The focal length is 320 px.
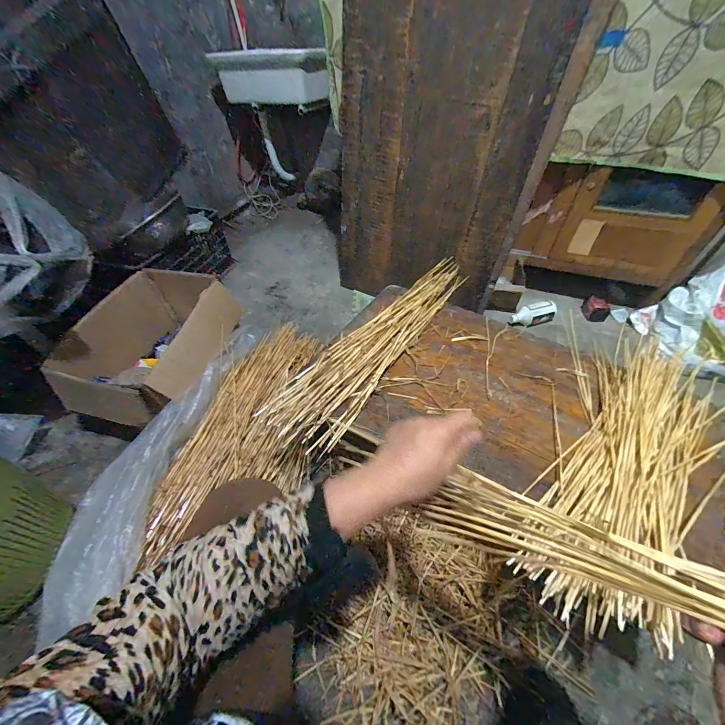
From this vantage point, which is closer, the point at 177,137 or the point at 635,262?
the point at 635,262

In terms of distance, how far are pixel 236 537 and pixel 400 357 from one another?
55.9 cm

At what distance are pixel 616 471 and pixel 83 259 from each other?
1.239 m

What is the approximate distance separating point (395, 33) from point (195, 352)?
1062 millimetres

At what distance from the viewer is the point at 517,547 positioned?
313mm

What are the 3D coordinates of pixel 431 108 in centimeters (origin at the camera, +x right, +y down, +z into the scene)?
(20.3, -75.2, 93.5)

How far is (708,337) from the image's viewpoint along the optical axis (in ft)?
3.296

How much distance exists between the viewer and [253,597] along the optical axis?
27.4 centimetres

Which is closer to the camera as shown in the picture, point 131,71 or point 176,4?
point 131,71

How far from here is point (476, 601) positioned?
0.647 meters

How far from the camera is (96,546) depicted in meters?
0.585

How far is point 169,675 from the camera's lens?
0.753ft

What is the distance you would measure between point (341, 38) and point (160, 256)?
0.951 meters

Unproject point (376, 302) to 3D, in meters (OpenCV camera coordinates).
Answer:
(0.041, -0.180, 0.947)

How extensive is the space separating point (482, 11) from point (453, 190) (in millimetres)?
387

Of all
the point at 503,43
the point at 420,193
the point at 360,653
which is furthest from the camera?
the point at 420,193

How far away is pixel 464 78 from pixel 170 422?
3.834 feet

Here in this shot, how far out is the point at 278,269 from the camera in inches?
65.46

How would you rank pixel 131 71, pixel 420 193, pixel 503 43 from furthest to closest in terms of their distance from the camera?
pixel 131 71
pixel 420 193
pixel 503 43

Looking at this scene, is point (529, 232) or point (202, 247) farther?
point (202, 247)

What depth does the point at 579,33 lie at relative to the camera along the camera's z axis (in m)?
0.686

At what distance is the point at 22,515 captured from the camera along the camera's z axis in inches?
26.00

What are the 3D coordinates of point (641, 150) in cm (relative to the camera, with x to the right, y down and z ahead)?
(79.8, -60.8, 90.6)
